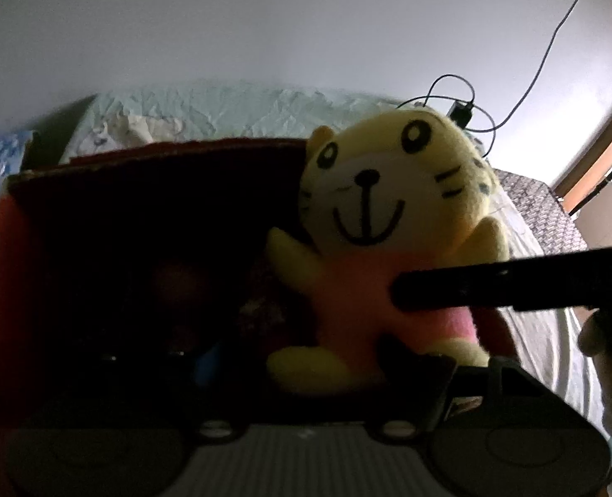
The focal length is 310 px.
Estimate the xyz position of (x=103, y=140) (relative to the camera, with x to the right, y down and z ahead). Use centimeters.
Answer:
(-27.7, -15.1, 34.2)

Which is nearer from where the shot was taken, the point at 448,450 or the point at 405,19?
the point at 448,450

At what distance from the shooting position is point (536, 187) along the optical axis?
97.1cm

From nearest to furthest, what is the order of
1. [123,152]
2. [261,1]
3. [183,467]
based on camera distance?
[183,467], [123,152], [261,1]

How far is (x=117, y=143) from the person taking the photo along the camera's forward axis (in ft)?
1.129

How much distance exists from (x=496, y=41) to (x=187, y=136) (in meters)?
0.695

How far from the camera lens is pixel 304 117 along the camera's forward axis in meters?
0.483

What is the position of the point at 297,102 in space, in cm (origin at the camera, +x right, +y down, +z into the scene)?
(-1.6, -25.7, 50.6)

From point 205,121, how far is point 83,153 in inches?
7.25

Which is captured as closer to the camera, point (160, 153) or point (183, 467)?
point (183, 467)

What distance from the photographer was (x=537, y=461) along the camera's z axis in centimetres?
3.8

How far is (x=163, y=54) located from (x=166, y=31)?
44 mm

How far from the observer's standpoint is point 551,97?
661 millimetres

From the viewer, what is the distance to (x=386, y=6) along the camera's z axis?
0.425 m

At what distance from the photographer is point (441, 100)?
627 millimetres

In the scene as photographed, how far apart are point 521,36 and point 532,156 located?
551 mm

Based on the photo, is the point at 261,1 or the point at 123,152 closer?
the point at 123,152

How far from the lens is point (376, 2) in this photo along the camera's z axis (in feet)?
1.363

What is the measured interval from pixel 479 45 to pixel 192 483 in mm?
803

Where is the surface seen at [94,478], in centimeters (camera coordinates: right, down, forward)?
(-4.1, 4.3, 3.7)

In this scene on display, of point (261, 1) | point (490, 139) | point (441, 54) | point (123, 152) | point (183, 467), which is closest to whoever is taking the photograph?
point (183, 467)

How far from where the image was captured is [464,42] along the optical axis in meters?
0.502

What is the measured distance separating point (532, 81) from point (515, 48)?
0.500 feet
